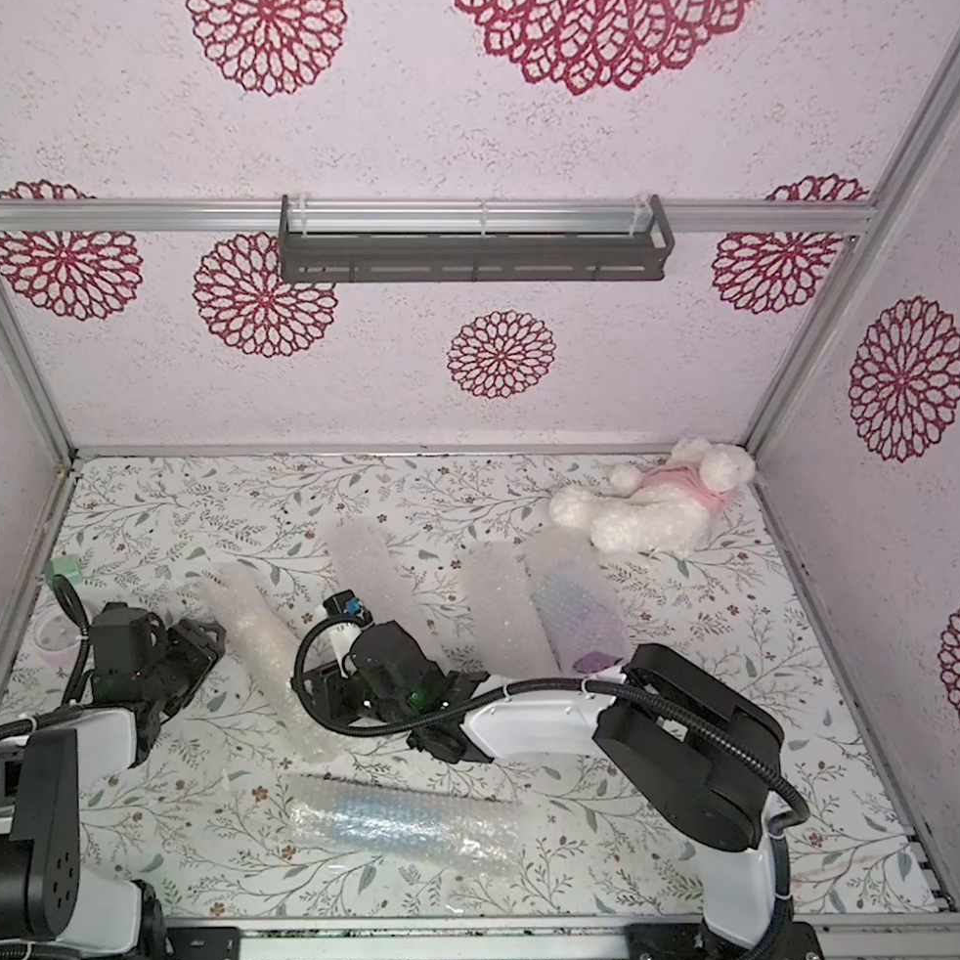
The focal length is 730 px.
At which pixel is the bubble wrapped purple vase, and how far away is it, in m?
(581, 611), 0.930 m
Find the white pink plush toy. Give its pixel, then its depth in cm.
(654, 511), 101.0 cm
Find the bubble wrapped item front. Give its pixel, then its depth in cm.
(486, 832), 80.3 cm
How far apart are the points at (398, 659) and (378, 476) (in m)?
0.544
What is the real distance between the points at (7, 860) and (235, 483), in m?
0.796
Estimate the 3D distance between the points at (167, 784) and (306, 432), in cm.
61.8
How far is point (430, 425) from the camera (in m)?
1.261
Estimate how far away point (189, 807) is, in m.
0.864
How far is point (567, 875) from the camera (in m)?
0.817
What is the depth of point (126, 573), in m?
1.080
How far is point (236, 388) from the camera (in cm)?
118.5
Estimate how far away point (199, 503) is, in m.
1.167
